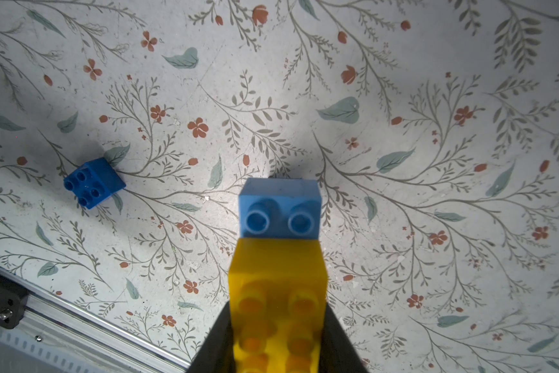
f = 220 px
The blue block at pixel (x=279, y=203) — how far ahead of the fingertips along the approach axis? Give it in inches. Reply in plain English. The approach depth from the fingertips to the blue block at pixel (x=279, y=203) is about 0.4 inches.
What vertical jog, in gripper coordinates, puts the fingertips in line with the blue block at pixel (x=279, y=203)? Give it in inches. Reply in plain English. The up/down offset of the blue block at pixel (x=279, y=203) from the tool axis, in gripper coordinates, is 1.8 inches up.
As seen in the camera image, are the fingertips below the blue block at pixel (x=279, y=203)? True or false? True.
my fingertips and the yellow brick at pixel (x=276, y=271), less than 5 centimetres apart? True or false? True
